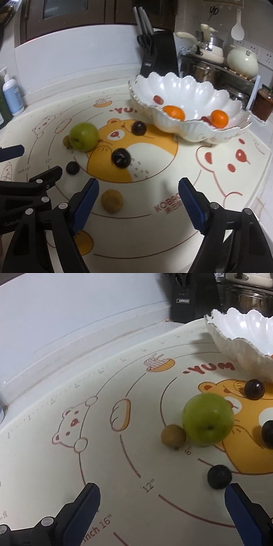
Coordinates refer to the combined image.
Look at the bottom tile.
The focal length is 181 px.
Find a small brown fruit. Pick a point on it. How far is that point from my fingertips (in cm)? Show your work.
Where the fingertips would meet: at (161, 483), depth ≈ 13.1 cm
Small brown fruit: at (173, 436), depth ≈ 16.4 cm
Forward = object depth - fingertip depth = 16.4 - 13.1 = 3.3 cm
Right of the fingertips ≈ 1.0 cm
Down from the fingertips ≈ -3.5 cm
Distance = √(forward² + right² + down²) = √(3.3² + 1.0² + (-3.5)²) = 4.9 cm
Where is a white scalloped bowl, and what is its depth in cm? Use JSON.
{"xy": [253, 333], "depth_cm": 31.7}
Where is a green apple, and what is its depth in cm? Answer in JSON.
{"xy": [208, 419], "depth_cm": 14.7}
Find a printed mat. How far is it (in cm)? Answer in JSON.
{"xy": [135, 530], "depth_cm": 12.9}
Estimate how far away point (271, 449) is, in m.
0.162
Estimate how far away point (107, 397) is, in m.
0.242
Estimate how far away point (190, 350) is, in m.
0.316
